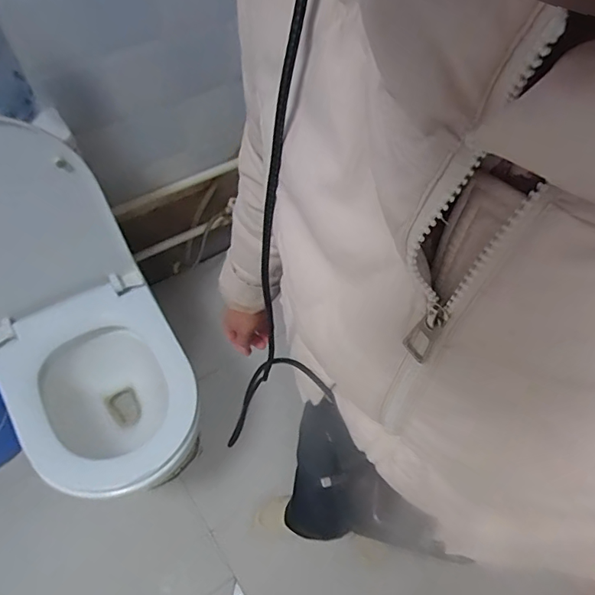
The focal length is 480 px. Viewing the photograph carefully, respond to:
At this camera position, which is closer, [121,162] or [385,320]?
[385,320]

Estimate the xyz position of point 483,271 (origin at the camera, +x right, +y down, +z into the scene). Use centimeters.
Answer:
(7.1, -0.9, 17.8)

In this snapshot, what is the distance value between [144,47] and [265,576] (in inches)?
50.46

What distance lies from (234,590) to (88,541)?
635 mm

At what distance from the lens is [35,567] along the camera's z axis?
1.37 m

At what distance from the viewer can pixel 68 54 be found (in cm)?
96.8

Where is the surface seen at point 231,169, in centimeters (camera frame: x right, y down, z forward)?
(-19.2, -37.6, 147.0)

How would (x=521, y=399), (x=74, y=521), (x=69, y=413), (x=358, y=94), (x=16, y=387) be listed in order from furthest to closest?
(x=74, y=521) → (x=69, y=413) → (x=16, y=387) → (x=358, y=94) → (x=521, y=399)

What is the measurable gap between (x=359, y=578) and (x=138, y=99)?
4.130ft

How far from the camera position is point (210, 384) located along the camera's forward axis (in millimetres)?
1452

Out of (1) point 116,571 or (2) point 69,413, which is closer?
(2) point 69,413

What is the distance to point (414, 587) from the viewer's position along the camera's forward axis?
3.475ft

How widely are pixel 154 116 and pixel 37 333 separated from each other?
0.60 metres

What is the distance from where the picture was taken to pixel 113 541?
1508 millimetres

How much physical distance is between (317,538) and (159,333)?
24.71 inches

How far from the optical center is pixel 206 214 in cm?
145.8

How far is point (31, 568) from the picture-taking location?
1.36m

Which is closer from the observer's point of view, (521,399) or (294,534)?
(521,399)

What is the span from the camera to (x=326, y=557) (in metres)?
1.11

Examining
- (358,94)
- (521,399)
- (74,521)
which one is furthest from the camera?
(74,521)

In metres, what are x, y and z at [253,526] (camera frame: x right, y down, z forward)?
(-0.105, 0.568, 1.138)

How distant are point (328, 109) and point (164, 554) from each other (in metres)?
1.74

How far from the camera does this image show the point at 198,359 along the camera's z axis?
1.47 m
